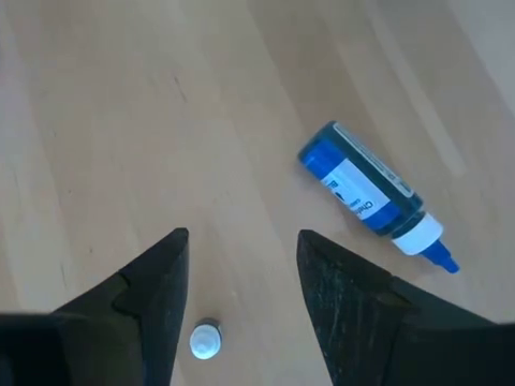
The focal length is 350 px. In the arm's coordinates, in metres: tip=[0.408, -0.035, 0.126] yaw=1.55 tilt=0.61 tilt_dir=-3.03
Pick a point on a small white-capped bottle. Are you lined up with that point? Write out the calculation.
Small white-capped bottle: at (205, 340)
Going straight down, the gripper lands at: (242, 269)
Gap right in the picture ≈ -0.022 m
Gap up in the picture ≈ -0.042 m
Picture right, in the arm's axes = (cos(yaw), sin(yaw)) = (cos(1.55), sin(1.55)) = (0.021, 1.000)
Picture up, in the arm's axes = (-sin(yaw), cos(yaw)) = (-1.000, 0.021)
Move = gap right * picture right + gap up * picture up = -0.022 * (0.021, 1.000) + (-0.042) * (-1.000, 0.021) = (0.042, -0.023) m
Goal = tip + move = (0.408, -0.035) + (0.042, -0.023) = (0.450, -0.058) m
Length of the move = sqrt(0.042^2 + (-0.023)^2) = 0.048 m
Lined up (within 0.02 m)? 0.048 >= 0.02, so no
